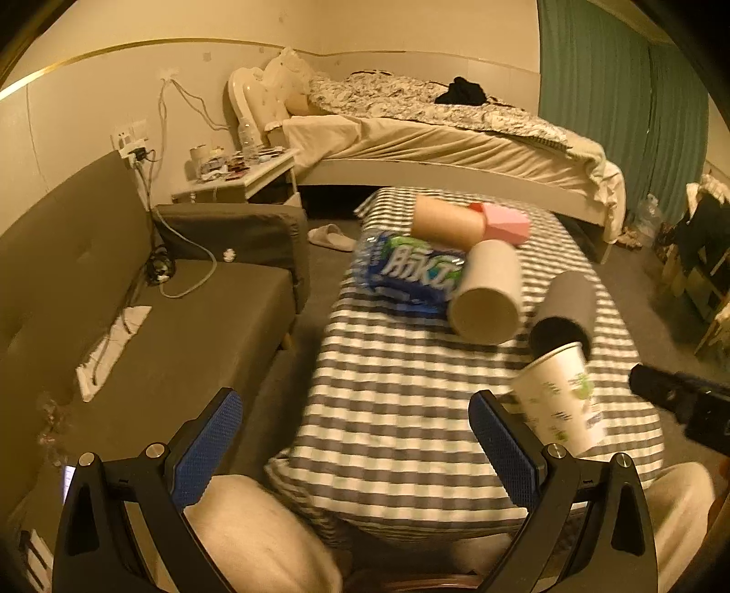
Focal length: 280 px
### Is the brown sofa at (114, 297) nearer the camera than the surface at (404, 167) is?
Yep.

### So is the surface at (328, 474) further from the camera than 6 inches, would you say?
Yep.

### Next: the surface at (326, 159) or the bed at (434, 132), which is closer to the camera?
That's the bed at (434, 132).

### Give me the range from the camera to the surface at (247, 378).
Close to 55.1 centimeters.

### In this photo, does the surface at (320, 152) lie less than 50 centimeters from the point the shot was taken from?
Nope.

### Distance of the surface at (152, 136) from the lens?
Close to 69.4 centimeters.

